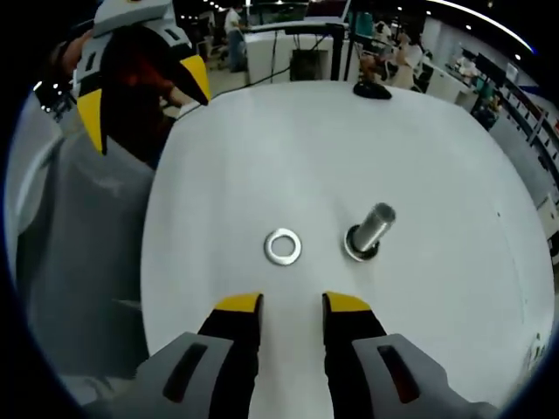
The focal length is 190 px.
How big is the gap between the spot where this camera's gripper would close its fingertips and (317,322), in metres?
0.042

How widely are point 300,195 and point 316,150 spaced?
0.082m

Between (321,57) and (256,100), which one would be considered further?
(321,57)

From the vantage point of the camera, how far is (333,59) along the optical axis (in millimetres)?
538

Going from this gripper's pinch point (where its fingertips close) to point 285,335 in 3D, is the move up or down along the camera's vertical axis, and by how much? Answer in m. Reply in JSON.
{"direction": "down", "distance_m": 0.043}

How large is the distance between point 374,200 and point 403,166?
0.317ft

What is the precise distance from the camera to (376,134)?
0.883 feet

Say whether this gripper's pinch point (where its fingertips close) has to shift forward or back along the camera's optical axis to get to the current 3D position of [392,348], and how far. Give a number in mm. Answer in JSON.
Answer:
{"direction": "back", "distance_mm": 80}

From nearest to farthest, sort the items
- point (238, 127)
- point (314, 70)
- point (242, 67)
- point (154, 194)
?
point (154, 194), point (238, 127), point (314, 70), point (242, 67)

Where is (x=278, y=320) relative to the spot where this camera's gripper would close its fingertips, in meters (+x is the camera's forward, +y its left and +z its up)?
(0.014, 0.011, -0.031)

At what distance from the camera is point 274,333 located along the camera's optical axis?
0.134m

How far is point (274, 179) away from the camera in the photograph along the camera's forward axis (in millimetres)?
219

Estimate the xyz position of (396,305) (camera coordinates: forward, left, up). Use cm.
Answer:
(13.9, -10.7, -8.9)

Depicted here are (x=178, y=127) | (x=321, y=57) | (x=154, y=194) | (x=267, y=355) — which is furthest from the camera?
(x=321, y=57)

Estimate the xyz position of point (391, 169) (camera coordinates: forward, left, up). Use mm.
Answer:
(227, -150, 61)

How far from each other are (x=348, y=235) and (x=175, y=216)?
19.5 cm

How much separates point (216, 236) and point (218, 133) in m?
0.190

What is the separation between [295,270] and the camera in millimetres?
163

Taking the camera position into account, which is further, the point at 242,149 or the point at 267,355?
the point at 242,149

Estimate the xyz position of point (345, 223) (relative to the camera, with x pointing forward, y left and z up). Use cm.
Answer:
(18.7, -6.2, -1.1)

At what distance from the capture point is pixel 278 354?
0.123 m

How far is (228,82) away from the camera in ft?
8.073

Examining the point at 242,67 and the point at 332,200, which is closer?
the point at 332,200

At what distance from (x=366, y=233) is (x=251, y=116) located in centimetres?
28.1

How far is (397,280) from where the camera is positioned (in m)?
0.151

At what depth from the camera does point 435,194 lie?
0.670ft
